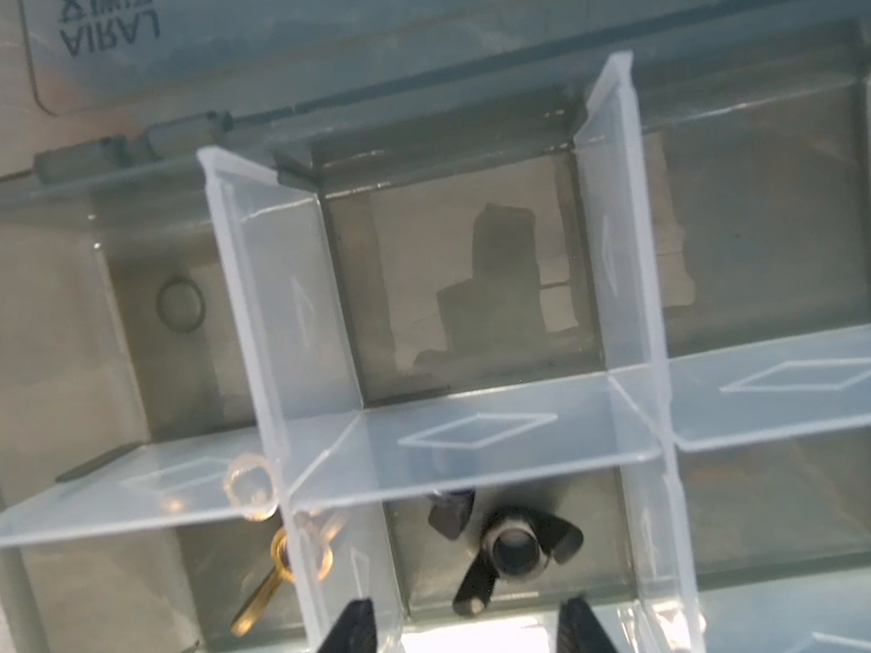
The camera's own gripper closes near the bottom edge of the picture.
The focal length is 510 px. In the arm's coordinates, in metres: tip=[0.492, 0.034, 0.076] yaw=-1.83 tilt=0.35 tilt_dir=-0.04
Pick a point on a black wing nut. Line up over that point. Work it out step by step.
Black wing nut: at (510, 553)
Going straight down, the gripper lands at: (487, 494)
Offset right in the picture ≈ 0.007 m
Offset up in the picture ≈ -0.014 m
Picture right, in the arm's axes = (cos(yaw), sin(yaw)) = (cos(-1.83), sin(-1.83)) = (-0.256, -0.967)
Picture up, in the arm's axes = (-sin(yaw), cos(yaw)) = (0.967, -0.256)
Move = offset right × picture right + offset up × picture up = 0.007 × (-0.256, -0.967) + (-0.014) × (0.967, -0.256) = (-0.015, -0.003) m
Goal = tip + move = (0.492, 0.034) + (-0.015, -0.003) = (0.477, 0.031) m
Length of the move = √((-0.015)² + (-0.003)²) = 0.015 m
Lined up before the move (within 0.02 m)? 0.015 < 0.02, so yes
